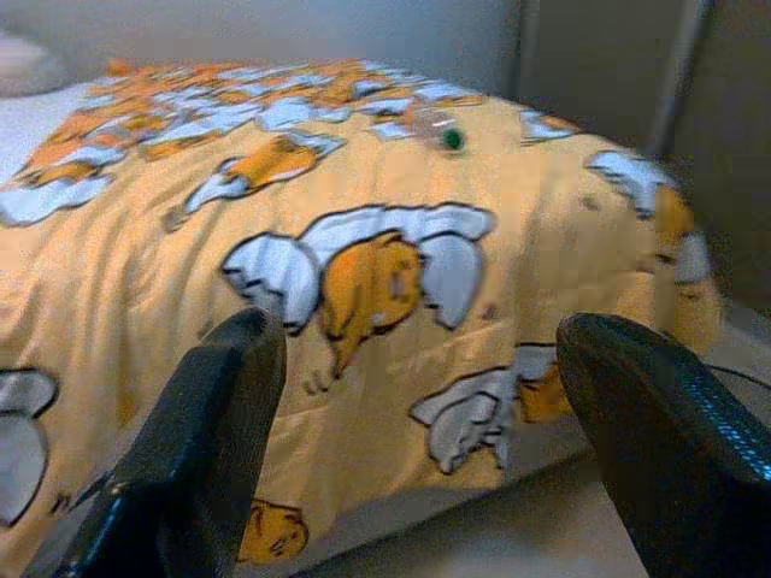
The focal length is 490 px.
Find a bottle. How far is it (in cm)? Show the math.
Pixel: (431, 125)
Edge pixels: (429, 145), (445, 112)
Size in pixels = √((445 - 429)² + (145 - 112)²) = 37 px
True size ≈ 5.5 cm
Depth = focal length · true size / size in pixels = 490 · 5.5 / 37 = 72.8 cm
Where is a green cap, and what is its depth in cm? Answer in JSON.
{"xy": [453, 139], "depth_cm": 67.6}
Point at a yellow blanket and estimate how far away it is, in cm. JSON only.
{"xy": [199, 193], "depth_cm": 57.7}
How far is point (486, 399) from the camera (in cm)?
61.8
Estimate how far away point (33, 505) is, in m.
0.45
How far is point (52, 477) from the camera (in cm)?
45.4
